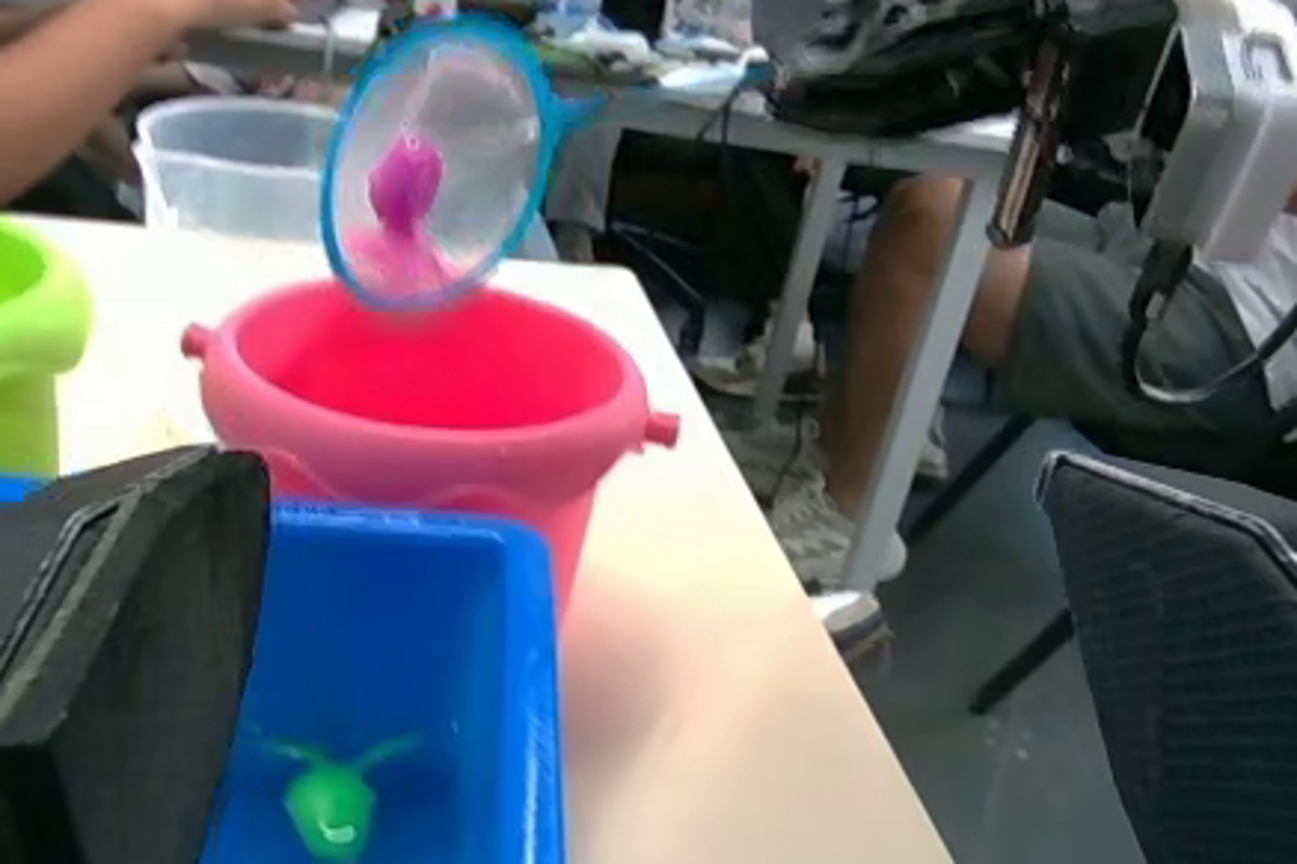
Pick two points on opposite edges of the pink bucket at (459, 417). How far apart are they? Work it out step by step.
Actual size ~ 10.9 cm
Edge pixels: (229, 320), (601, 477)
Size in pixels = sqrt((601 - 229)**2 + (477 - 320)**2) = 404 px
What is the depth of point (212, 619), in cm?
8.3
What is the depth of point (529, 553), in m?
0.258
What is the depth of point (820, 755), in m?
0.345
